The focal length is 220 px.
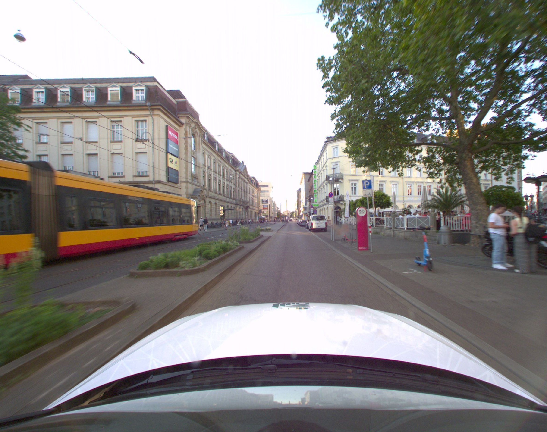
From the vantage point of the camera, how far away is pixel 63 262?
28.5 feet

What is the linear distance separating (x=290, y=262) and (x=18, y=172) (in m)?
8.57

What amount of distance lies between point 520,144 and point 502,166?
3.51 meters

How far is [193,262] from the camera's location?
256 inches

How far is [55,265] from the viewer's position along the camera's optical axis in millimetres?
8068

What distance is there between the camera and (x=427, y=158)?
1555 centimetres

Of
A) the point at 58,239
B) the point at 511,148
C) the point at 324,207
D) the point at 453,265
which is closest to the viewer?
the point at 453,265

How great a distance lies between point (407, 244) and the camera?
11.0m

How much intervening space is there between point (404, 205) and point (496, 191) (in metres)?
25.4

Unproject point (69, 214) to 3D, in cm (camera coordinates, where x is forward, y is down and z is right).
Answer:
(867, -7, -735)

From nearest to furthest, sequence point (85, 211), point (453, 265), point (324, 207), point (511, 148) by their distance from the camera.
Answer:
point (453, 265)
point (85, 211)
point (511, 148)
point (324, 207)

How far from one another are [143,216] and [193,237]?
478 centimetres

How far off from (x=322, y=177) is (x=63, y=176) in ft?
150

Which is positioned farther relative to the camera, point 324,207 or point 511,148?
point 324,207

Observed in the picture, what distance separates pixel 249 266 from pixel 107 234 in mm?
7109

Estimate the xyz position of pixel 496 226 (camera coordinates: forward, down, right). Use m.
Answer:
(5.71, 0.28, 6.08)

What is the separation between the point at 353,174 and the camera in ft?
130

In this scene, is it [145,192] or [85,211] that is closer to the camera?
[85,211]

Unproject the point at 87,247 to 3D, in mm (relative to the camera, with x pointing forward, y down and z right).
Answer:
(9231, 1198, -7171)

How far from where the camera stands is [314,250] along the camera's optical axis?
1063 cm

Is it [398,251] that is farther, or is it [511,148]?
[511,148]

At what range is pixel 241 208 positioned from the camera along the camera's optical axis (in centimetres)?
7397

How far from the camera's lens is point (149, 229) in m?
13.1
